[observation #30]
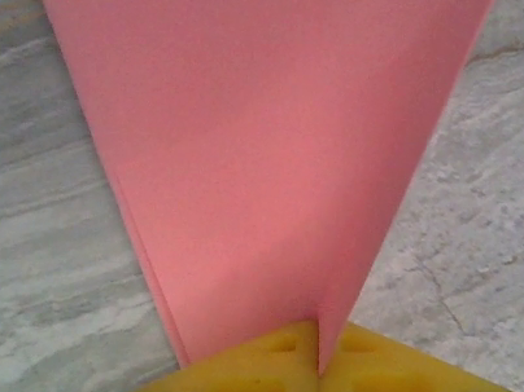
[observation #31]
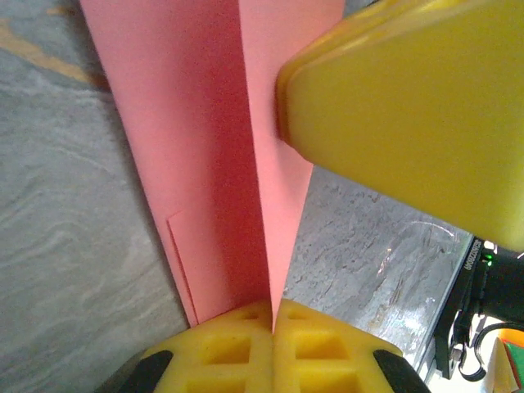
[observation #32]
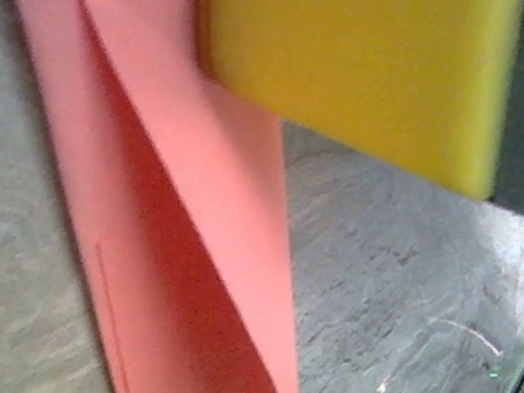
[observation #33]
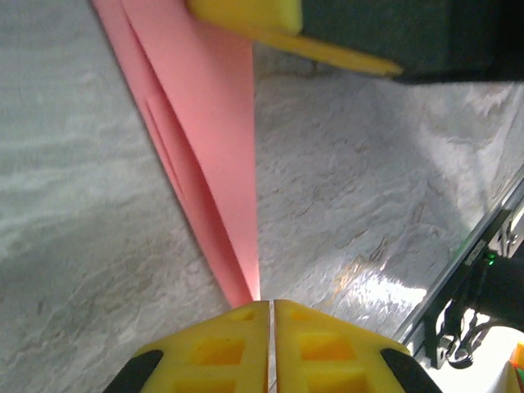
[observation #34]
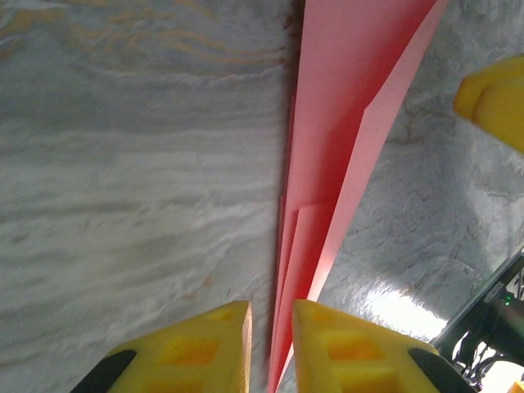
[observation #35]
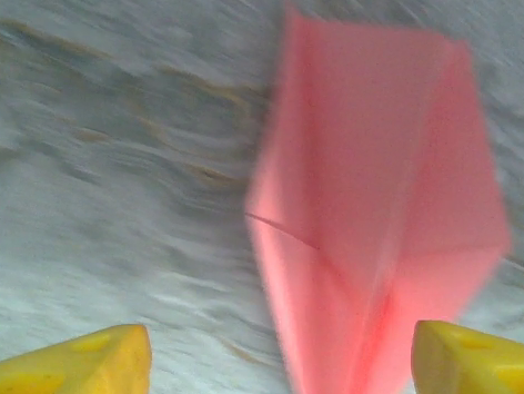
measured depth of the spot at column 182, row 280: 193 mm.
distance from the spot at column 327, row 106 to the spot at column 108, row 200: 103 mm.
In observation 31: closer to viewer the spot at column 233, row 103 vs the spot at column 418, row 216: The spot at column 233, row 103.
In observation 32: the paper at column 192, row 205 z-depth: 88 mm.
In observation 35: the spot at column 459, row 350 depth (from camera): 75 mm.
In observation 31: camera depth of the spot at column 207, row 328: 72 mm.
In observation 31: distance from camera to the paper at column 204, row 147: 65 mm.
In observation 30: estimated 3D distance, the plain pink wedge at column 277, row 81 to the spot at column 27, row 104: 41 mm.
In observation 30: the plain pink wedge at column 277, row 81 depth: 91 mm.
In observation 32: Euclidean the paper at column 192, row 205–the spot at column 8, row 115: 30 mm.
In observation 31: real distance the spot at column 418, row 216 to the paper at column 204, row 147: 163 mm.
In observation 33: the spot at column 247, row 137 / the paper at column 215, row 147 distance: 14 mm.
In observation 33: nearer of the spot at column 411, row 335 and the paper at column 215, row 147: The paper at column 215, row 147.
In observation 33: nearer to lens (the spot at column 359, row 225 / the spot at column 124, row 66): The spot at column 124, row 66.
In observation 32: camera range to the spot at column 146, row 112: 78 mm.
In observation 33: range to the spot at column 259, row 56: 113 mm.
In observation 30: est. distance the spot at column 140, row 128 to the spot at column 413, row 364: 56 mm.
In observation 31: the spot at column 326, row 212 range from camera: 115 mm.
